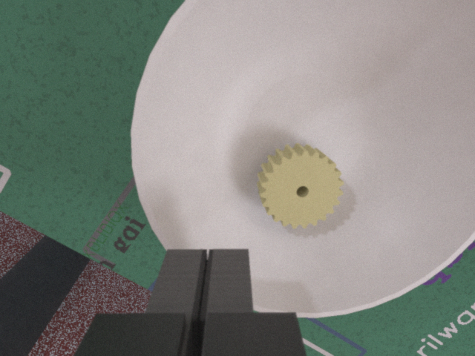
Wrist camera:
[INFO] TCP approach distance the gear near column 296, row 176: 4.1 cm
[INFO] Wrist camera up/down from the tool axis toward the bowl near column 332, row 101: up
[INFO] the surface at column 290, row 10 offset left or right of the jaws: 3.5 cm right
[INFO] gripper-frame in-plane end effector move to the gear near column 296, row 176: 4.1 cm right, 2.6 cm up
